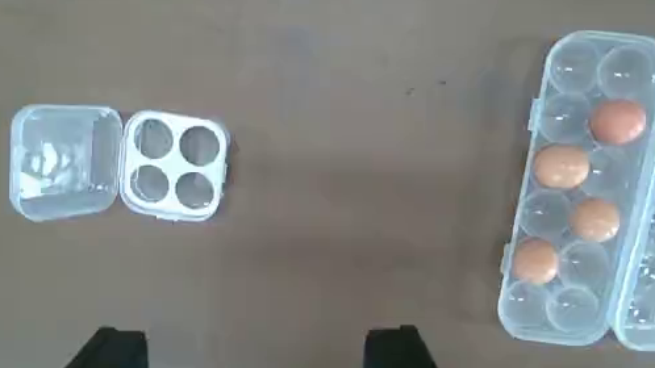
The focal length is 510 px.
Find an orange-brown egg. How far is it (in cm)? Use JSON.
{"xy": [534, 258], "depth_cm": 48.6}
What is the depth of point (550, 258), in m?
0.48
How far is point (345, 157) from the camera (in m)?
0.53
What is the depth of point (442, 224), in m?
0.53
